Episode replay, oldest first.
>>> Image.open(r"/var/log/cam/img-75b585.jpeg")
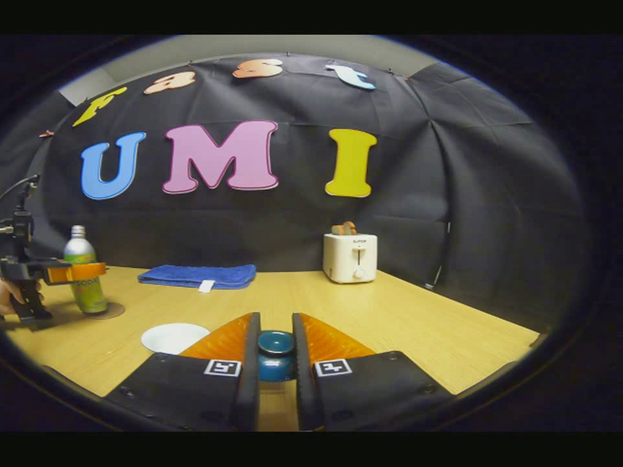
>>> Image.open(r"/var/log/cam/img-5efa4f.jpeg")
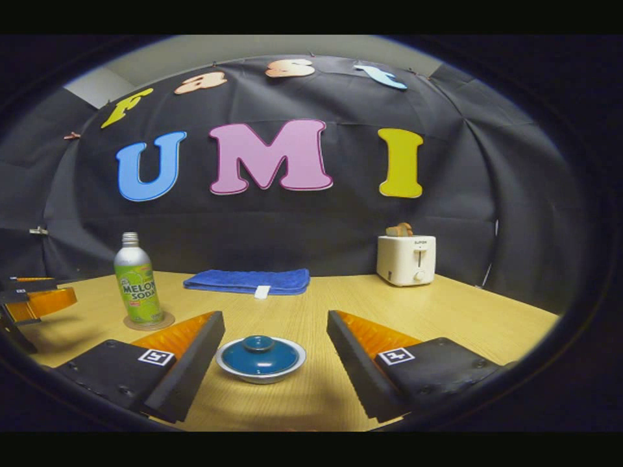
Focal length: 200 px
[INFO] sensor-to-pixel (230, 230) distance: 573 millimeters
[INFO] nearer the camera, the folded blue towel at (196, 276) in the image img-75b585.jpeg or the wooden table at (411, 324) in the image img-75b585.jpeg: the wooden table
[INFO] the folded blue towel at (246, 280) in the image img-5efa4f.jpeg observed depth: 518 millimeters
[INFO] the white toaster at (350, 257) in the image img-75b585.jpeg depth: 509 millimeters
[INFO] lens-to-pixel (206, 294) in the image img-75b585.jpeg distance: 391 millimeters
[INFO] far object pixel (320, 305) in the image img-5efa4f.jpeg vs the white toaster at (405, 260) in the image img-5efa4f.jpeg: the white toaster at (405, 260) in the image img-5efa4f.jpeg
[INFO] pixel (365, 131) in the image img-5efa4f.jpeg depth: 539 millimeters
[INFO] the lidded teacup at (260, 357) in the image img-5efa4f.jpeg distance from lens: 132 millimeters
